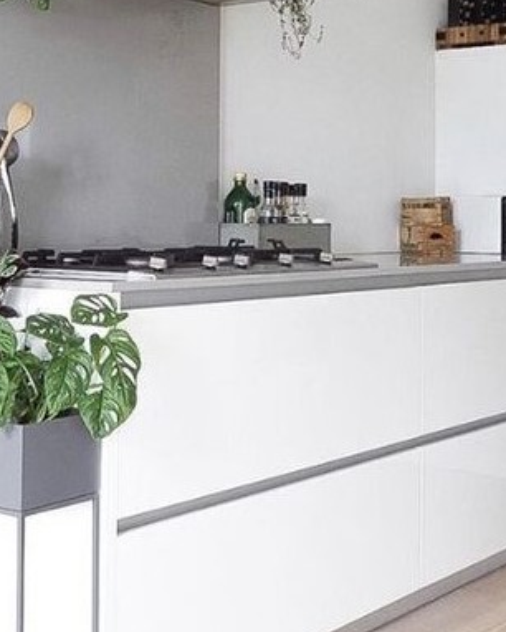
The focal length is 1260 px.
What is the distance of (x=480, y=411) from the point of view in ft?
12.5

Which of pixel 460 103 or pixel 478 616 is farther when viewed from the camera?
pixel 460 103

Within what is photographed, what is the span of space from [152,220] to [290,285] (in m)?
0.60

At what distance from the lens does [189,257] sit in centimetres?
312

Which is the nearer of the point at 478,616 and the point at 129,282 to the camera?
the point at 129,282

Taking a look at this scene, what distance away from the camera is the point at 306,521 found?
3059 mm

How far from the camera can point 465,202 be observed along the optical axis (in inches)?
179

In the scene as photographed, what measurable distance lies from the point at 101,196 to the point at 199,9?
70cm

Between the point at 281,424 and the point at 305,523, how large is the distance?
0.27 meters

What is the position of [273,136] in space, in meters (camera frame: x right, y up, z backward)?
(0.07, 0.56, -3.94)

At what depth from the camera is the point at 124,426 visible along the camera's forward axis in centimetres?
251

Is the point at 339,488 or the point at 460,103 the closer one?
the point at 339,488

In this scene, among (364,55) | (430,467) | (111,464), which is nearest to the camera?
(111,464)

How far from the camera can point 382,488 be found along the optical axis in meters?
3.34

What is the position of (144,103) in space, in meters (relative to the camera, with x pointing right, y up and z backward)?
(-0.29, 0.58, -3.39)

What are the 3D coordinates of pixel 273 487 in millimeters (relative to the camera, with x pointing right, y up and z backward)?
(48, -399, -2969)

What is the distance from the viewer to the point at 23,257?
9.46 ft

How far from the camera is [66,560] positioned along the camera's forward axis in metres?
2.47

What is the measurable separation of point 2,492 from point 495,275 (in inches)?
79.2

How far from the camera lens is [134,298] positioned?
2.53 metres

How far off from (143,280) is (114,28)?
102cm

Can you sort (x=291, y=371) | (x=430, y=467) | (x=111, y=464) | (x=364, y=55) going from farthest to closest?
(x=364, y=55)
(x=430, y=467)
(x=291, y=371)
(x=111, y=464)

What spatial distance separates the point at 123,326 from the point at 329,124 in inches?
73.9
